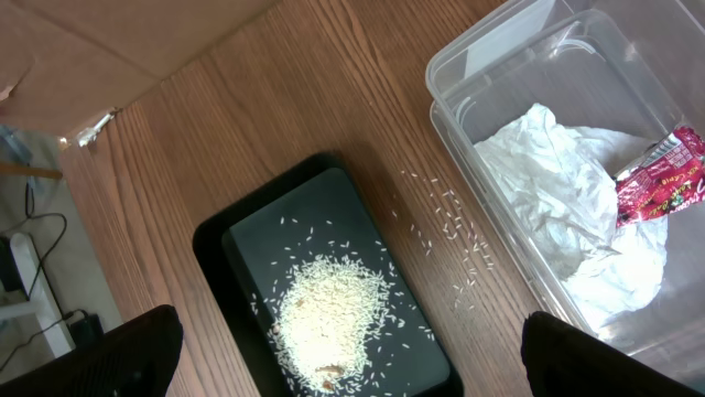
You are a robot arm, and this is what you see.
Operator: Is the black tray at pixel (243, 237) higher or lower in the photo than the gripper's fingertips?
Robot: Higher
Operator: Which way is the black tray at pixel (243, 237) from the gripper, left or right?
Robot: Left
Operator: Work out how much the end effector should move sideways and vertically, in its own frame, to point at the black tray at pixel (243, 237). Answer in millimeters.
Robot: 126 millimeters to the left, 147 millimeters down
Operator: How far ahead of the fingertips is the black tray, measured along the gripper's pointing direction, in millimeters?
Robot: 277 millimeters
